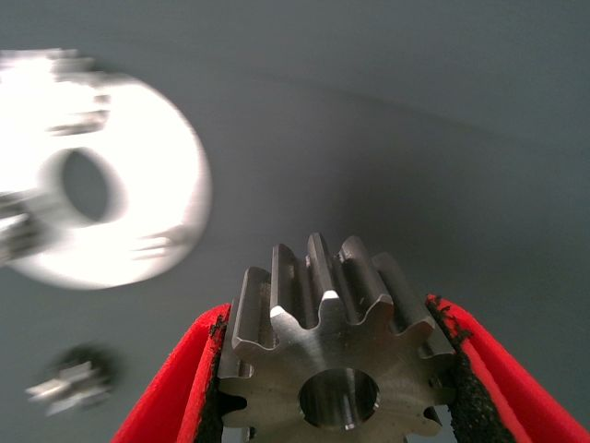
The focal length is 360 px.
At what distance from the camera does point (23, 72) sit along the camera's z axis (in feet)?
0.630

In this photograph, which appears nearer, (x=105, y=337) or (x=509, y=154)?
(x=509, y=154)

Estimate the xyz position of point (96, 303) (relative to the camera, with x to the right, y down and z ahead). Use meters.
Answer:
(-0.141, 0.060, 0.242)

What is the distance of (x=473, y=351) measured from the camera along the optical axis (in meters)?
0.072

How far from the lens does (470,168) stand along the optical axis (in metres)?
0.229

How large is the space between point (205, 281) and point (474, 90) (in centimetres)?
21.2

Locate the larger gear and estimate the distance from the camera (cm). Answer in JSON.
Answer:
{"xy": [304, 342], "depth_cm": 6.9}

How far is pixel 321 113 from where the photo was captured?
0.214 meters

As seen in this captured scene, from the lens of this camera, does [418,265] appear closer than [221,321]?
No

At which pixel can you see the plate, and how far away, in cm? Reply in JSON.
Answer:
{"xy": [158, 157], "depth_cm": 21.0}

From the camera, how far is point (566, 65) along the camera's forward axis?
21.7cm

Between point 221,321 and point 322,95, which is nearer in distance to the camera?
point 221,321

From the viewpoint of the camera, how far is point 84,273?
0.232 m

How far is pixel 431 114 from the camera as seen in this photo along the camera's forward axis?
21.9 centimetres

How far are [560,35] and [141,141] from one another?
25.9 cm

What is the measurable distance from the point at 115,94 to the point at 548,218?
0.286m

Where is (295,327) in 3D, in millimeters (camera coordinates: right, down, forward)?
(-1, 21, 68)

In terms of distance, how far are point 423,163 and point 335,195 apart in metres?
0.060

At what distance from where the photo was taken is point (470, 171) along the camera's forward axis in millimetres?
230
